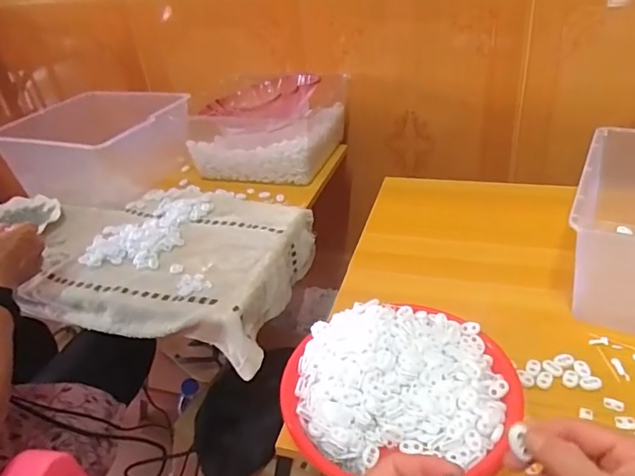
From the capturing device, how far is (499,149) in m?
1.04

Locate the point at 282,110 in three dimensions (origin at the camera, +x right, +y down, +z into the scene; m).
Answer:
(-0.066, -0.239, 0.934)

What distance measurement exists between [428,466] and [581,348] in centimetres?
34.5

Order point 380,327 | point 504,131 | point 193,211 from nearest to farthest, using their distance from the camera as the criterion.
point 380,327 → point 193,211 → point 504,131

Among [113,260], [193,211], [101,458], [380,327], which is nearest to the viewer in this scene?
[380,327]

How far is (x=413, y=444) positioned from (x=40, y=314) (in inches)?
24.01

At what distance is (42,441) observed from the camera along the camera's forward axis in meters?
0.60

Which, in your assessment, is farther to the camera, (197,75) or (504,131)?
(197,75)

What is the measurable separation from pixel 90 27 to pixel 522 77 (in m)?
1.38

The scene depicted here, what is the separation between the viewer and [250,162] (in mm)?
926

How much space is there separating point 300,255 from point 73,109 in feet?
1.92

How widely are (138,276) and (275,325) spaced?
1.810 ft

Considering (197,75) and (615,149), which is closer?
(615,149)

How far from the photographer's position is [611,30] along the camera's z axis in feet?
2.85

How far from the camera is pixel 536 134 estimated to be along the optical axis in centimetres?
99.6

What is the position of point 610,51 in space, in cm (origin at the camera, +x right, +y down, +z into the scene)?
(52.5, -33.5, 88.7)

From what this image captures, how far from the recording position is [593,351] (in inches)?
21.87

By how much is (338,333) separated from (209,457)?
0.34 m

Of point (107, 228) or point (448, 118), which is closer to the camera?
point (107, 228)

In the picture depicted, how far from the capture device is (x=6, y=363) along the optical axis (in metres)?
0.56

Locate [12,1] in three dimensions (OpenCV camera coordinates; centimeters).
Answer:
(-79.5, -61.6, 130.1)

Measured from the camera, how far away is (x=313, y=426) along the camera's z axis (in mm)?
493

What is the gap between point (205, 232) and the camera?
0.83 meters
